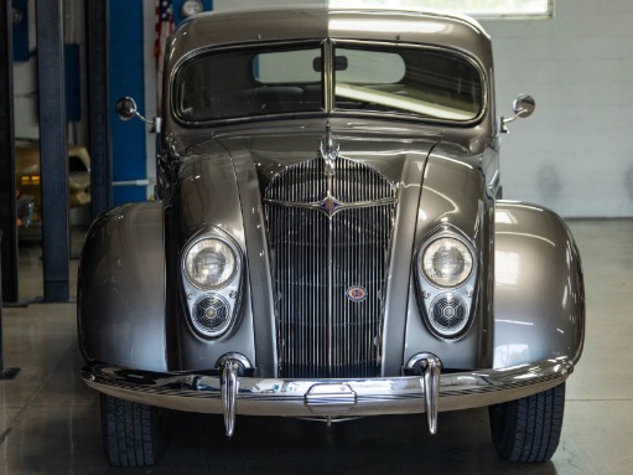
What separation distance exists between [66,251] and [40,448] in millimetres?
3686

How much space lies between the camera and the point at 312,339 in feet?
14.8

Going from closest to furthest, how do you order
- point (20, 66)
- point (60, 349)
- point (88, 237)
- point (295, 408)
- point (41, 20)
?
point (295, 408) < point (88, 237) < point (60, 349) < point (41, 20) < point (20, 66)

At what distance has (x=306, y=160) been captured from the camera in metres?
4.82

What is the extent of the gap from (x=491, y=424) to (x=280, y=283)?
1.24 m

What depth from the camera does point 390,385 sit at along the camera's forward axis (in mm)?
4247

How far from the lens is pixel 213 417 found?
565 centimetres

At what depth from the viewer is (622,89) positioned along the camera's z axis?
14.1 meters

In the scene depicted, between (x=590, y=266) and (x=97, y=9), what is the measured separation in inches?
183

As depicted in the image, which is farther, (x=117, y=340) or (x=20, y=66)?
(x=20, y=66)

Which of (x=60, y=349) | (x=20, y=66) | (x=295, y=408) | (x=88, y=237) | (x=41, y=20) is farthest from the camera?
(x=20, y=66)

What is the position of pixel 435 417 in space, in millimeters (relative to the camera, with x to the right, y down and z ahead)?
(410, 620, 4276)

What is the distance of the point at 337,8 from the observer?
6.32 metres

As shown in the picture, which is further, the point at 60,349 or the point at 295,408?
the point at 60,349

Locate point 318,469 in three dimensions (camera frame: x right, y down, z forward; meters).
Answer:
(0.01, 0.92, 4.92)

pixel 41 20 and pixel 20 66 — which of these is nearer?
pixel 41 20

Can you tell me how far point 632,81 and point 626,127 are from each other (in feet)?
1.72

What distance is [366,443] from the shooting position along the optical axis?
527cm

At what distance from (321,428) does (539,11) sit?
9585 mm

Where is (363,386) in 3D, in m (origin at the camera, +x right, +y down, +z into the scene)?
(0.16, 0.51, 4.24)

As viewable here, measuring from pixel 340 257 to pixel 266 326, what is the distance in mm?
366

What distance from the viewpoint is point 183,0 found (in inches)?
553

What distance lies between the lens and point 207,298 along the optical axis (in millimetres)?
4486
